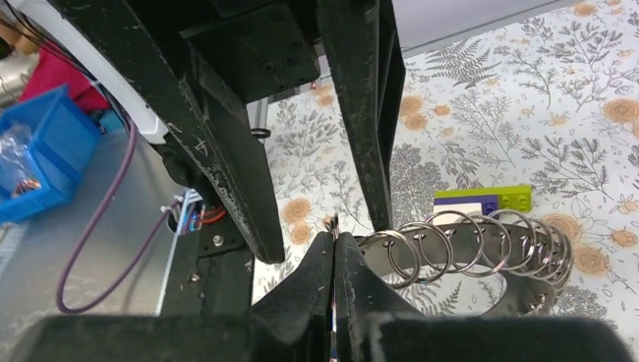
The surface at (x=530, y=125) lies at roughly 506 millimeters from the camera.
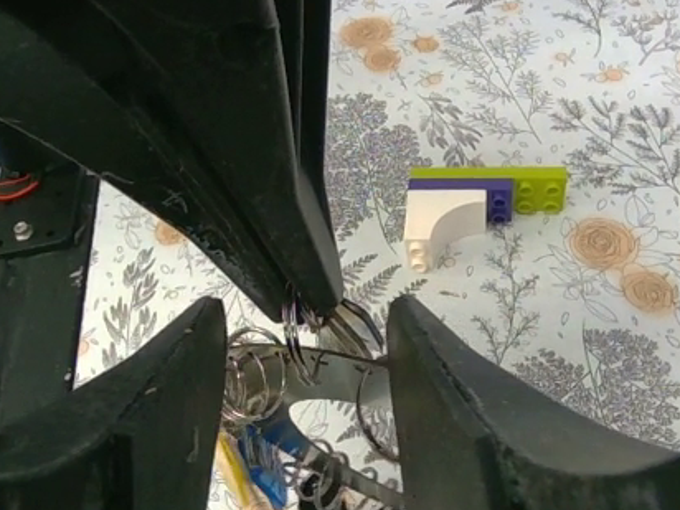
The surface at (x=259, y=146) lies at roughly 115 millimeters from the camera.
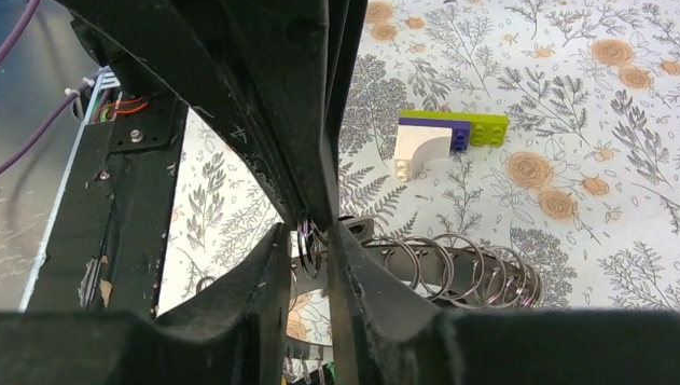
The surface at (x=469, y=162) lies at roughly 441 millimeters from the camera.
